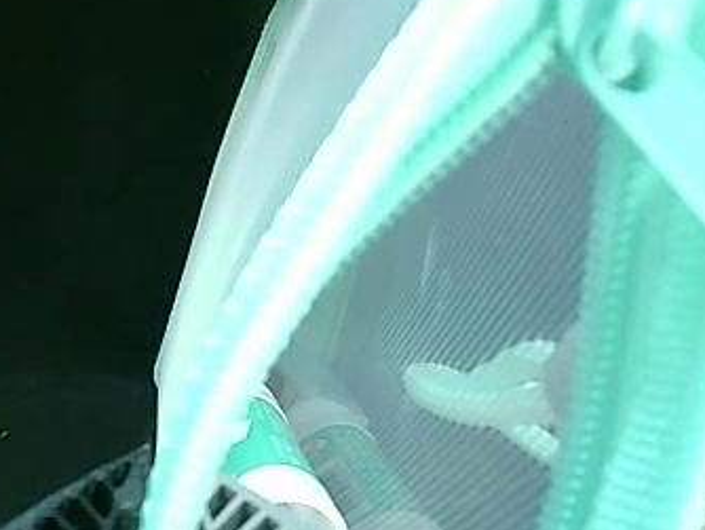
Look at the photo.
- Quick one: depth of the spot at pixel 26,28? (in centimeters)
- 26.2 centimeters
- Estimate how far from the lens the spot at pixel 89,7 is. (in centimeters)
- 26.4 centimeters
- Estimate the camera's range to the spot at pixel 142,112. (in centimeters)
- 26.3 centimeters
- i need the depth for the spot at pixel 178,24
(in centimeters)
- 26.6 centimeters
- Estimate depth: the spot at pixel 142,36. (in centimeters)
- 26.5 centimeters
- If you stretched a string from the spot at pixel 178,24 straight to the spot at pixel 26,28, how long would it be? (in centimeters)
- 4.2 centimeters
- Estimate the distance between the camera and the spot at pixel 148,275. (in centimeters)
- 26.0 centimeters
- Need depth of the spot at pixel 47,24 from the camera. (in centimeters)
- 26.3 centimeters
